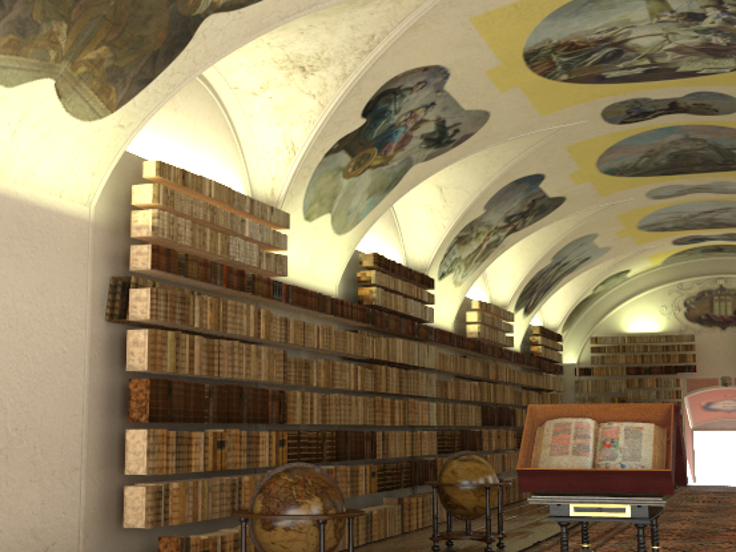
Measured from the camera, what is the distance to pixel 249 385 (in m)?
17.0

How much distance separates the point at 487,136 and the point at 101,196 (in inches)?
361

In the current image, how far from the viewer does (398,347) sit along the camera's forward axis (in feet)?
71.1

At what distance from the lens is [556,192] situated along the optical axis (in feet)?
86.1

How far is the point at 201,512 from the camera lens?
550 inches

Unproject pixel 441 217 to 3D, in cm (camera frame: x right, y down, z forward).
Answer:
(149, -119, 2405)

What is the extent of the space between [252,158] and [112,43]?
5.35 m

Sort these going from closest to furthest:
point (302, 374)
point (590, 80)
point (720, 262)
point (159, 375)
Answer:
point (159, 375) < point (302, 374) < point (590, 80) < point (720, 262)

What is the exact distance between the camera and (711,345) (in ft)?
130

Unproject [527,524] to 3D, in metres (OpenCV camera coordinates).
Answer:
(2.97, 4.63, 22.24)

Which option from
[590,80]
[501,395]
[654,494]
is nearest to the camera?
[654,494]

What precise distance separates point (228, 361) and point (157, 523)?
2560 mm

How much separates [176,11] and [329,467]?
338 inches

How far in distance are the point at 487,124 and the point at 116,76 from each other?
920 cm

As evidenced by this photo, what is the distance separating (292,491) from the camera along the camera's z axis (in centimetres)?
1099

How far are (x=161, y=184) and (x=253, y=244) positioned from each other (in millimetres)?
2280

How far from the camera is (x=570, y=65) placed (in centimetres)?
1852

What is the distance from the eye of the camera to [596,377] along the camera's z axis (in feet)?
133

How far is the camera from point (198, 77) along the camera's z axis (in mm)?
15769

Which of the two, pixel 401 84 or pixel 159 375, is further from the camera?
pixel 401 84

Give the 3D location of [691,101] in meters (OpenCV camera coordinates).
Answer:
(5.73, -3.09, 21.01)

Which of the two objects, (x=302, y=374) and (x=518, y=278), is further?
(x=518, y=278)

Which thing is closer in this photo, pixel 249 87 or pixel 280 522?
pixel 280 522
